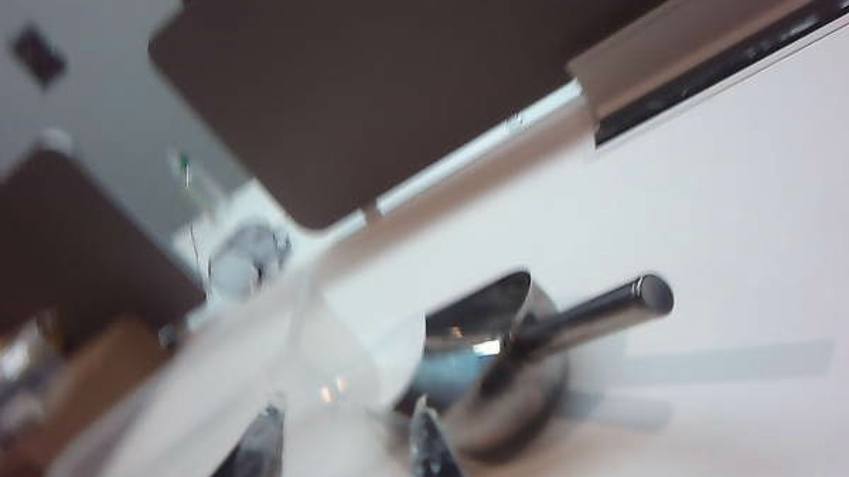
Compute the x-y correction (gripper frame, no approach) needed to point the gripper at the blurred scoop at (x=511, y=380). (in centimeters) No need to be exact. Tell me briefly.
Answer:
Move the gripper 6 centimeters right and 19 centimeters down.
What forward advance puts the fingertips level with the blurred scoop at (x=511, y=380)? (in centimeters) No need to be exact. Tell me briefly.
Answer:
18 centimeters forward.
